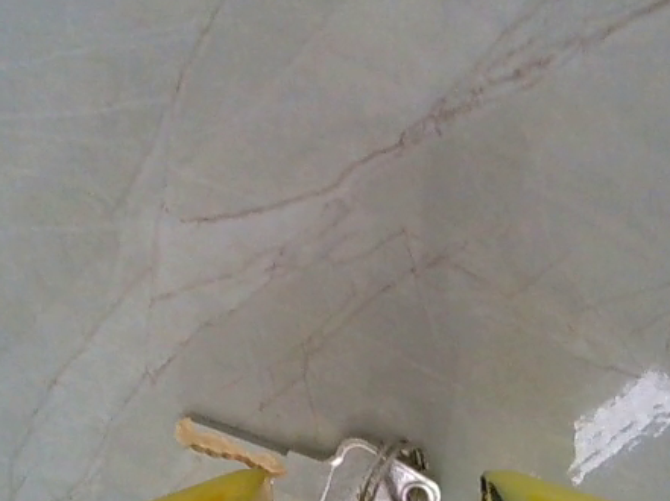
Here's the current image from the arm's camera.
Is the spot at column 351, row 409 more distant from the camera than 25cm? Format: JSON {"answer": false}
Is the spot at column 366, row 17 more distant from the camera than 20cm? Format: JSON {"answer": false}
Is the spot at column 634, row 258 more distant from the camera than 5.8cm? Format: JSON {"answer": true}
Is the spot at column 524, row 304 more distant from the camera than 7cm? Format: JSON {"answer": true}
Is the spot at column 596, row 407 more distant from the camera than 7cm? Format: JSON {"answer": true}
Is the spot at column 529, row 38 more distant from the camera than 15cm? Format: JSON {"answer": false}
